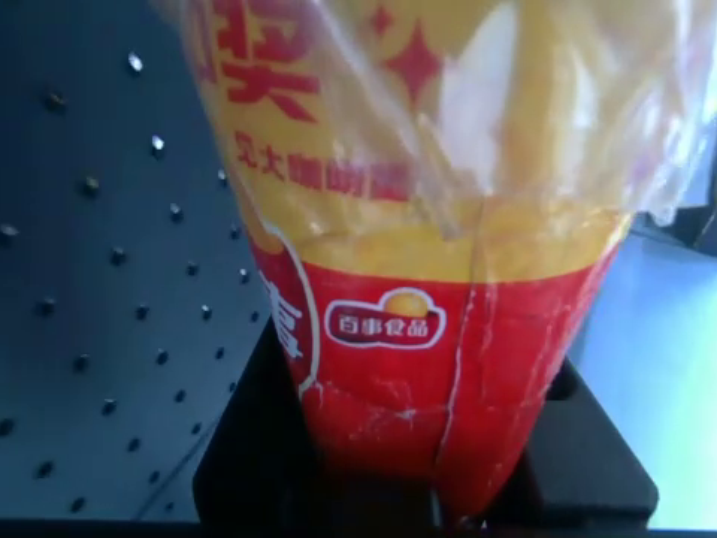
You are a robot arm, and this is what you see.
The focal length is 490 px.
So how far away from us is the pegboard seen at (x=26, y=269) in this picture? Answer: 5.0 in
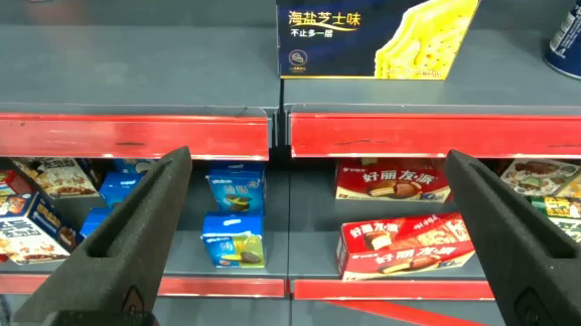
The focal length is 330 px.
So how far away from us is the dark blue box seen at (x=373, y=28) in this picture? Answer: 9.7 in
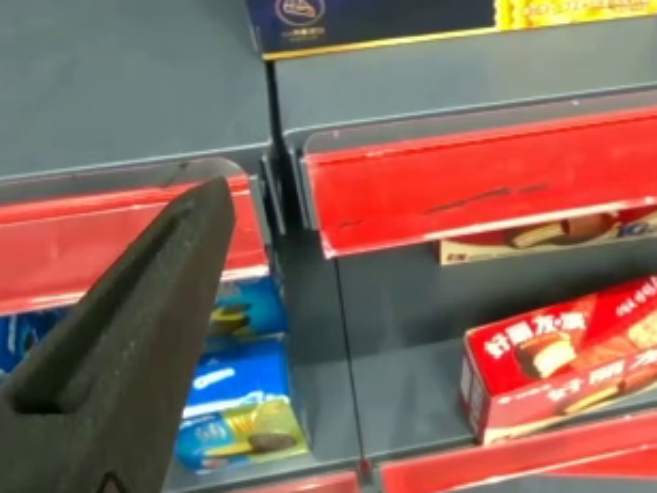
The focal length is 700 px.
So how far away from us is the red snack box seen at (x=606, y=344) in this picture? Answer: 18.1 in
